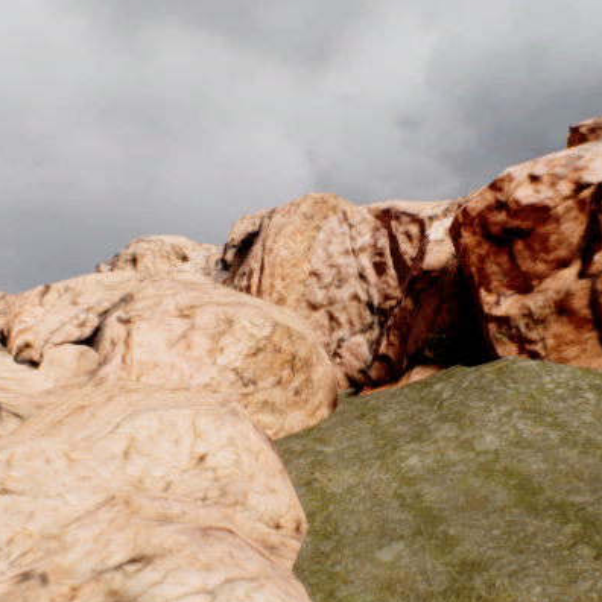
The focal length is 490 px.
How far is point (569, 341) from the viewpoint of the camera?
21797 millimetres

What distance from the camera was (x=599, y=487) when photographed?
12701 millimetres

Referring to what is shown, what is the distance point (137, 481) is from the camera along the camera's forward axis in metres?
13.9

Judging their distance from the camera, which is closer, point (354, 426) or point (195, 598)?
point (195, 598)

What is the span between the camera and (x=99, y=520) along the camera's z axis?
1116 centimetres

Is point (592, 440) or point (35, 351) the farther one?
point (35, 351)

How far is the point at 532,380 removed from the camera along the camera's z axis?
21397 millimetres

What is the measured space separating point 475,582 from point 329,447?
11.8 metres

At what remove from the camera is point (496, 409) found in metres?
20.1

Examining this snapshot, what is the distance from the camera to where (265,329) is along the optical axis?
26886 millimetres

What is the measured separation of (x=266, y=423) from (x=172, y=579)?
54.0 ft

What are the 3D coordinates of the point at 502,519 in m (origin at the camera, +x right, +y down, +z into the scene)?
(5.55, 6.01, 12.67)

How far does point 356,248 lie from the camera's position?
61.7m

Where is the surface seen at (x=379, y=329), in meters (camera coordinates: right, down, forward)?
(9.03, 3.30, 54.63)

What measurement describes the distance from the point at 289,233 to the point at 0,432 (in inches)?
2046

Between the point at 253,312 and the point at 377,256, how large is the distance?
105 ft

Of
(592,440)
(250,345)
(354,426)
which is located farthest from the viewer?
(250,345)

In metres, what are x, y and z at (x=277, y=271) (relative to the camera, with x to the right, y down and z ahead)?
(-3.00, -3.89, 67.44)

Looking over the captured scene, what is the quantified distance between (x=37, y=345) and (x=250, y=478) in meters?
21.4

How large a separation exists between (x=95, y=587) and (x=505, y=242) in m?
25.6

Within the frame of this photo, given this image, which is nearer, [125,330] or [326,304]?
[125,330]

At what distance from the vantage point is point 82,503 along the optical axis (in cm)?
1236

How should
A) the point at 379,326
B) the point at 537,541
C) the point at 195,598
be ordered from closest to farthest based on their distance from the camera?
1. the point at 195,598
2. the point at 537,541
3. the point at 379,326
